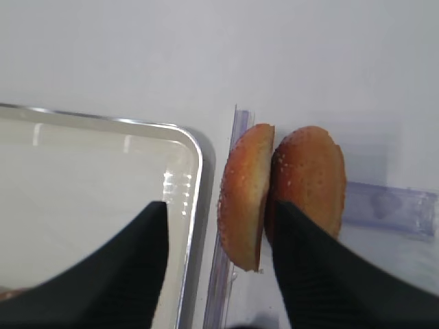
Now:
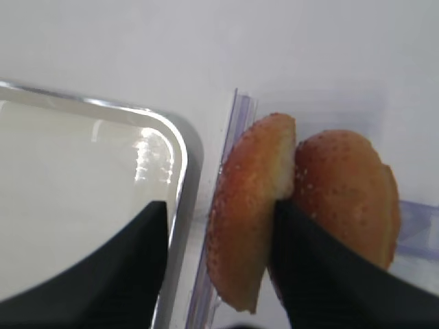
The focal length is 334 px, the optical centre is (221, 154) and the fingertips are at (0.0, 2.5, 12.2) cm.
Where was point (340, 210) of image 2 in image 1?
[304, 186]
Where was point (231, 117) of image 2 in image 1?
[233, 128]
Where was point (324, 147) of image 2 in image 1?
[295, 141]
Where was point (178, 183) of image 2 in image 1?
[196, 181]
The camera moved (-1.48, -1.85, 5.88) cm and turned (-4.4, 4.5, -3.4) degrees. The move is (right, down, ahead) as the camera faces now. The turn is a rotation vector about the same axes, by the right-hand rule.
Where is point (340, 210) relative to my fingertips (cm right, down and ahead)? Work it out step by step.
In image 1: (304, 186)
Lens distortion: small
Without the rotation = (304, 186) rotated by (4.4, -4.5, 3.4) degrees = (275, 164)
Shift in x = 275 − 340 = -65 px
Pixels from centre = 275 − 221 = 54 px
Depth = (focal length × move right − pixels from centre × move ahead) ÷ shift = (334 × (-1.48) − 54 × 5.88) ÷ (-65) = (-494.32 − 317.52) ÷ (-65) = -811.84 ÷ (-65) = 12.5 cm
Right of the camera = (x − centre x) × depth ÷ focal length = (340 − 221) × 12.5 ÷ 334 = 4.5 cm
Down from the camera = (y − centre y) × depth ÷ focal length = (210 − 154) × 12.5 ÷ 334 = 2.1 cm
Offset = (right, down, depth) − fingertips = (4.5, 2.1, 12.5) − (0.0, 2.5, 12.2) = (4.5, -0.4, 0.3) cm
Between the fingers? maybe
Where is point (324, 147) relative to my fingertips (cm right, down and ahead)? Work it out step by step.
In image 1: (295, 141)
Lens distortion: small
Without the rotation = (295, 141) rotated by (4.4, -4.5, 3.4) degrees = (270, 119)
Shift in x = 270 − 324 = -54 px
Pixels from centre = 270 − 221 = 49 px
Depth = (focal length × move right − pixels from centre × move ahead) ÷ shift = (334 × (-1.48) − 49 × 5.88) ÷ (-54) = (-494.32 − 288.12) ÷ (-54) = -782.44 ÷ (-54) = 14.5 cm
Right of the camera = (x − centre x) × depth ÷ focal length = (324 − 221) × 14.5 ÷ 334 = 4.5 cm
Down from the camera = (y − centre y) × depth ÷ focal length = (147 − 154) × 14.5 ÷ 334 = -0.3 cm
Offset = (right, down, depth) − fingertips = (4.5, -0.3, 14.5) − (0.0, 2.5, 12.2) = (4.5, -2.8, 2.3) cm
Between the fingers? no
